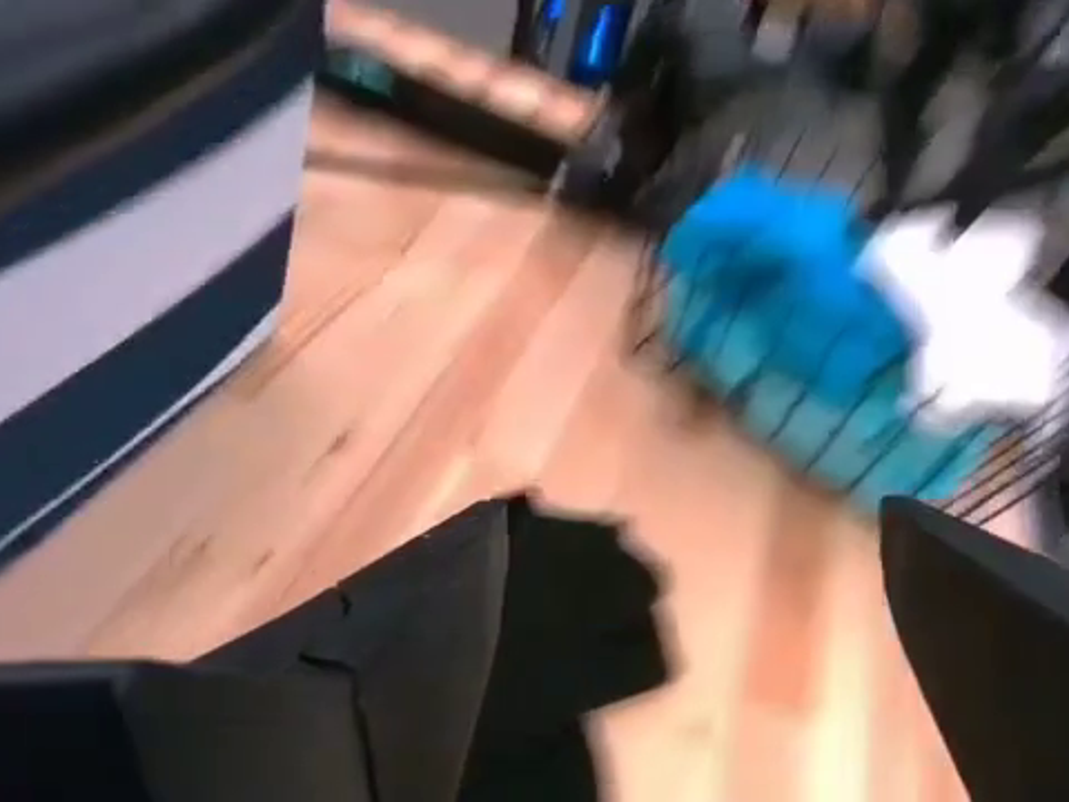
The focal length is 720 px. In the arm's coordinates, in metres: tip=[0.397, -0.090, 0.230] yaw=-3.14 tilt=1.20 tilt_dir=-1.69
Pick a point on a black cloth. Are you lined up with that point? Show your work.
Black cloth: pixel (586, 636)
Spot straight below the gripper: below the image
Error right in the image ~ 0.035 m
Error up in the image ~ 0.119 m
Image right, in the arm's axes = (cos(yaw), sin(yaw)) = (cos(-3.14), sin(-3.14)) = (-1.000, -0.002)
Image up, in the arm's axes = (-sin(yaw), cos(yaw)) = (0.002, -1.000)
Move = error right * image right + error up * image up = 0.035 * (-1.000, -0.002) + 0.119 * (0.002, -1.000) = (-0.035, -0.119) m
Goal = tip + move = (0.397, -0.090) + (-0.035, -0.119) = (0.362, -0.209) m
Distance to move = sqrt((-0.035)**2 + (-0.119)**2) = 0.124 m
Lined up (within 0.02 m)? 0.124 >= 0.02, so no
